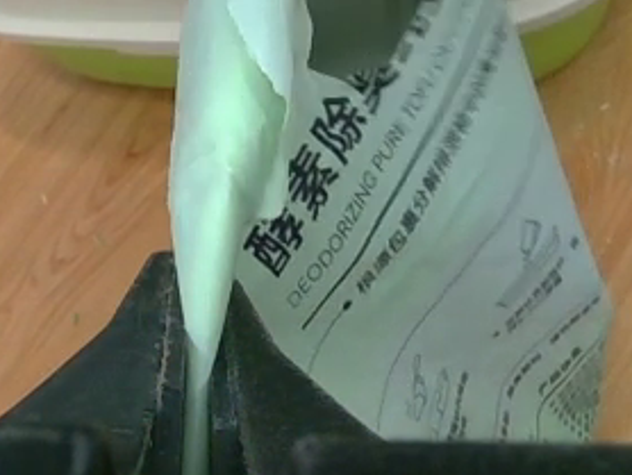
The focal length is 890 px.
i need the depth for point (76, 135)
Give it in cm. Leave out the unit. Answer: 50.5
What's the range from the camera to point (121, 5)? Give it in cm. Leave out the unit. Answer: 40.0
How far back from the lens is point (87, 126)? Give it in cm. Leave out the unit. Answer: 50.4
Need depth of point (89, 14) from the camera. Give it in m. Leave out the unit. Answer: 0.412
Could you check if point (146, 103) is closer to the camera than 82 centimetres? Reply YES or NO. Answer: YES
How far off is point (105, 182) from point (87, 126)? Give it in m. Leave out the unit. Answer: 0.045
